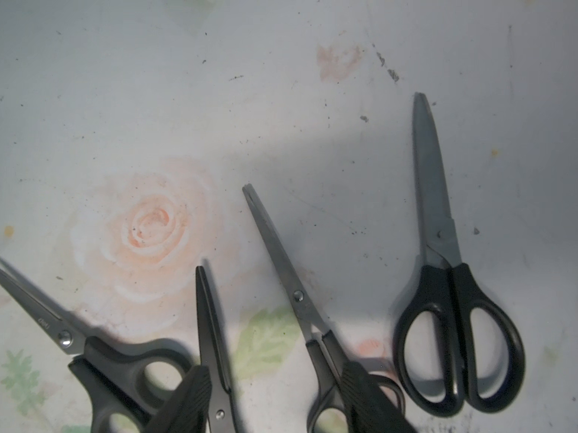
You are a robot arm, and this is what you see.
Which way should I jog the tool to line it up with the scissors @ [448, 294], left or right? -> My answer: right.
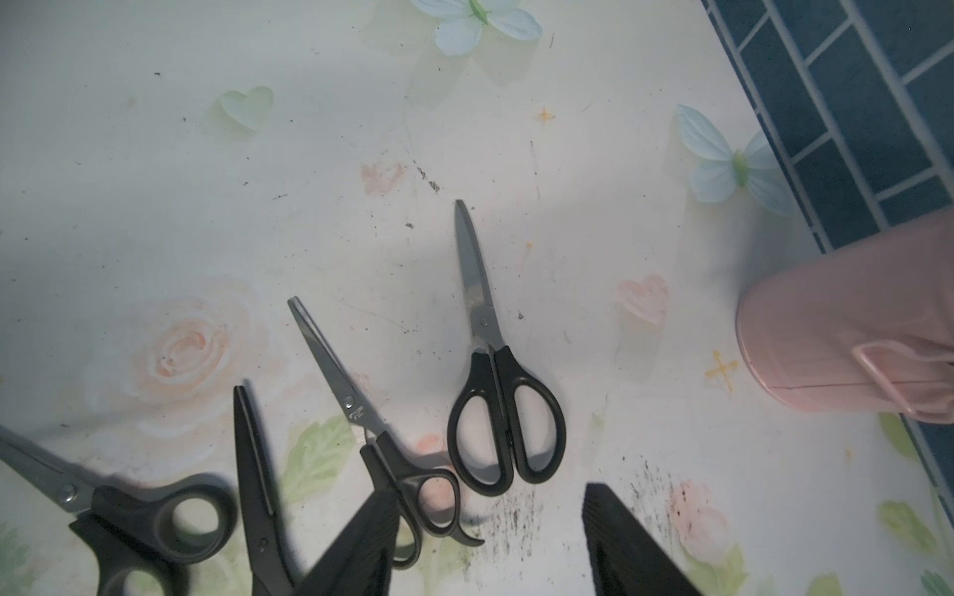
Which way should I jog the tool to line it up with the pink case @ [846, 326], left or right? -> My answer: right.
